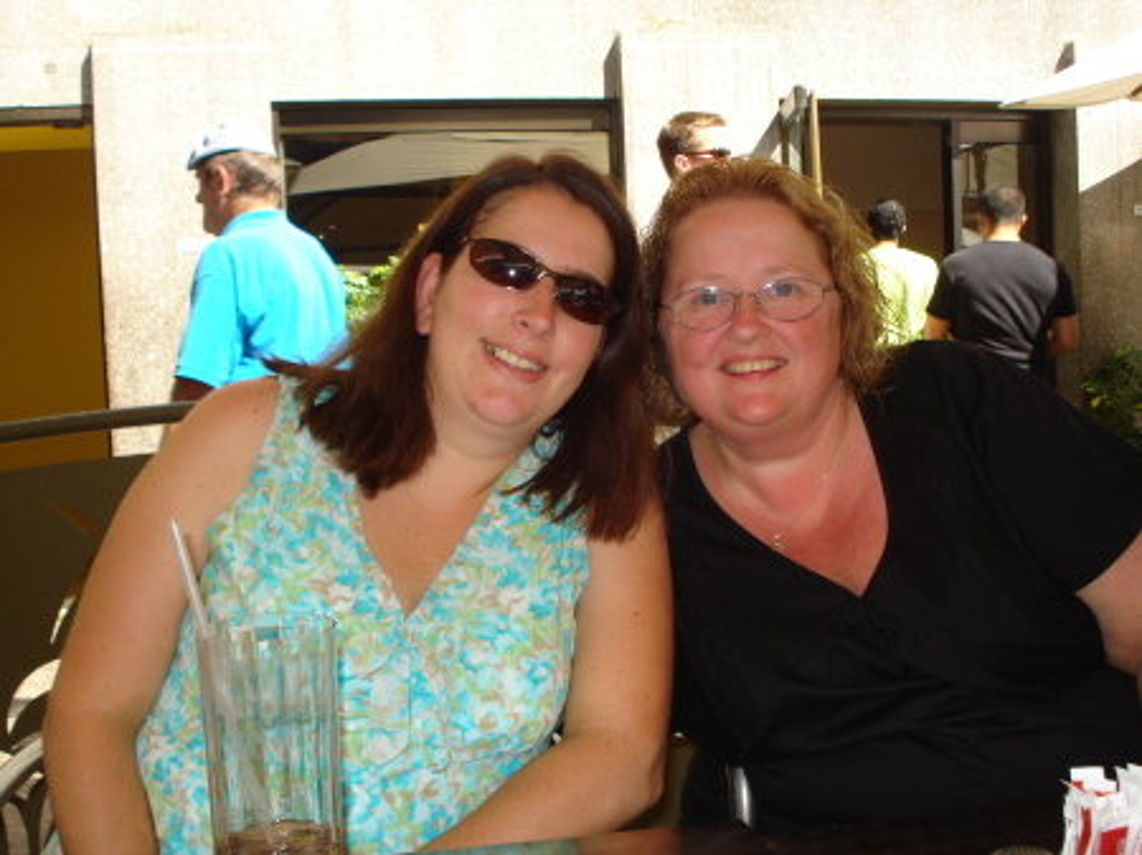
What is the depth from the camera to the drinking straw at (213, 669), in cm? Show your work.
Opposite edges: (176, 521), (224, 854)
Physical size parallel to the image plane ≈ 30.2 cm
Size in the image = √((224 − 176)² + (854 − 521)²) = 336 px
Focal length ≈ 1270 px
Depth = focal length × physical size ÷ size in the image = 1270 × 30.2 ÷ 336 = 114.1 cm
